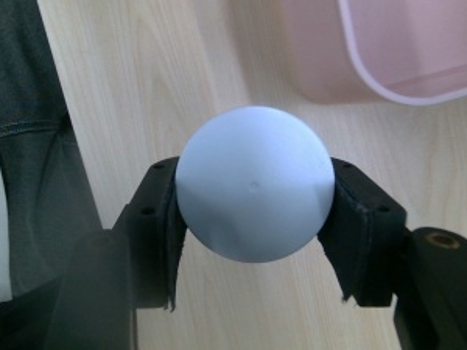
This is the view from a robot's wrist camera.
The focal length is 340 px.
Input: the white ball at [254, 170], width
Output: I'd put it at 0.040 metres.
